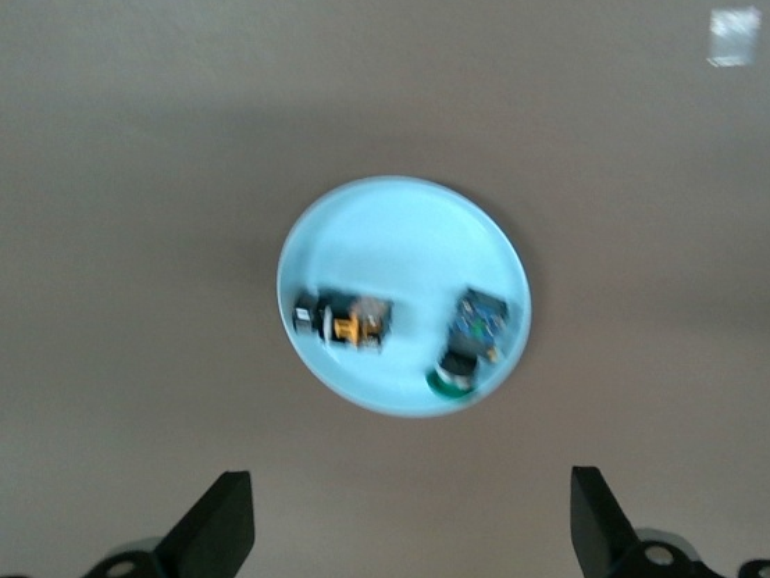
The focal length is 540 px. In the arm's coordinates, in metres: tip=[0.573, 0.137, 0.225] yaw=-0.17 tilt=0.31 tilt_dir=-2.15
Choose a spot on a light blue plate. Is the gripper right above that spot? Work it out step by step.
Light blue plate: pixel (403, 241)
Spot straight below the gripper: (475, 243)
Offset right in the picture ≈ -0.052 m
Offset up in the picture ≈ 0.000 m
Picture right, in the arm's axes = (cos(yaw), sin(yaw)) = (cos(-0.17), sin(-0.17)) = (0.986, -0.169)
Picture up, in the arm's axes = (-sin(yaw), cos(yaw)) = (0.169, 0.986)
Move = offset right × picture right + offset up × picture up = -0.052 × (0.986, -0.169) + 0.000 × (0.169, 0.986) = (-0.051, 0.009) m
Goal = tip + move = (0.573, 0.137) + (-0.051, 0.009) = (0.522, 0.146) m
Distance to move = √((-0.051)² + 0.009²) = 0.052 m
Lined up (within 0.02 m)? 0.052 ≥ 0.02, so no
